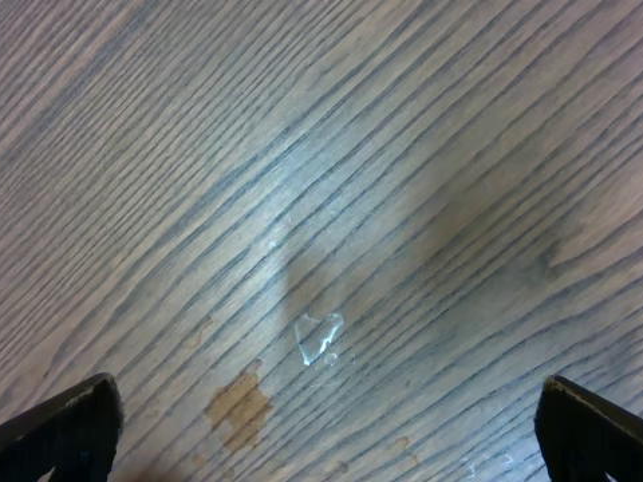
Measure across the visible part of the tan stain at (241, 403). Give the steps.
Real span ≈ 2.6 cm
Edge pixels: (226, 385), (261, 428)
Span in pixels = √((261 − 226)² + (428 − 385)²) = 55 px
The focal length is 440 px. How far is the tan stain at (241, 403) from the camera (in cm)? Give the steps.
Distance = focal length × real span ÷ span in pixels = 440 × 2.6 ÷ 55 = 20.8 cm
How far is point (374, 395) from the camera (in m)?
0.199
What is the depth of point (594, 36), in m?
0.175
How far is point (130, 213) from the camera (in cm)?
20.9
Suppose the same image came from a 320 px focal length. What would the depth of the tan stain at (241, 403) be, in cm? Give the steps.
Distance = focal length × real span ÷ span in pixels = 320 × 2.6 ÷ 55 = 15.1 cm
